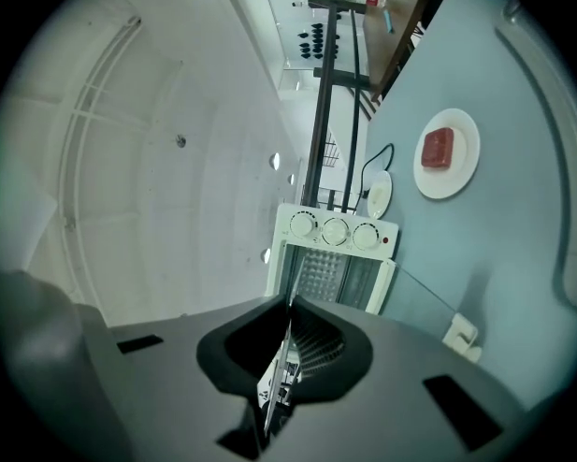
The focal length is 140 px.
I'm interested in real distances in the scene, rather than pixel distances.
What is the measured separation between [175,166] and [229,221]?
81.16 inches

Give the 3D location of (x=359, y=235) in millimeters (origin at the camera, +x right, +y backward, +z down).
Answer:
(132, -246, 8)

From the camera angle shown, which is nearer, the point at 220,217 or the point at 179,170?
the point at 179,170

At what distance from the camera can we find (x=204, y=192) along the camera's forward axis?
9.637ft

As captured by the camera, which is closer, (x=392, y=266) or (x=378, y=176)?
(x=392, y=266)

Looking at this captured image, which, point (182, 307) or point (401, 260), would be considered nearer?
point (401, 260)

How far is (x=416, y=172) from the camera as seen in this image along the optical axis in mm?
199

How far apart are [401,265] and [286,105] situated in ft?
13.453

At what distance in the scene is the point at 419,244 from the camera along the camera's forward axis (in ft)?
0.632

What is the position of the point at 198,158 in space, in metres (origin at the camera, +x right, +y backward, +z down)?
(-1.941, -2.558, -1.551)

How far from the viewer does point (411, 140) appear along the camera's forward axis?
22.2 centimetres

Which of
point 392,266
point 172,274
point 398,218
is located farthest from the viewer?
point 172,274

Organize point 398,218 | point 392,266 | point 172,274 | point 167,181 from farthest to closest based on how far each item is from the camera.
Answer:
point 172,274, point 167,181, point 398,218, point 392,266

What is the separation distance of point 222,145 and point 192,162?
0.987 metres

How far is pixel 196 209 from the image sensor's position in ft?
9.316

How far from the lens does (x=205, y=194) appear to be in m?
2.970

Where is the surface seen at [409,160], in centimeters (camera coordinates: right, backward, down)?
(26.9, -23.6, -15.8)

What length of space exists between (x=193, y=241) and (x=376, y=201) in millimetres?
3474

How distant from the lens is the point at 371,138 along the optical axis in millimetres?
472

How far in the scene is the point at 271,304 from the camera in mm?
90

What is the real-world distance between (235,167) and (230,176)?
29.9cm

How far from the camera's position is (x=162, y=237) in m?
2.117

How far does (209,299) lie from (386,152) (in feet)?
14.462
